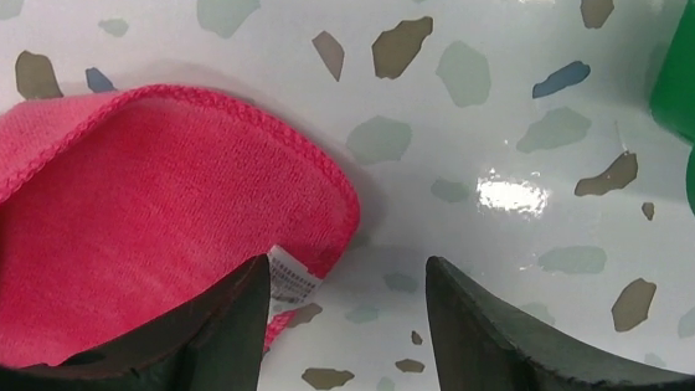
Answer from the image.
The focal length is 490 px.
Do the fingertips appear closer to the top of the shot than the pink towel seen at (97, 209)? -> no
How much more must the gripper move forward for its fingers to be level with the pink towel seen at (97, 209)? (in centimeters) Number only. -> 1.9
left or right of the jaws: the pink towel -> left
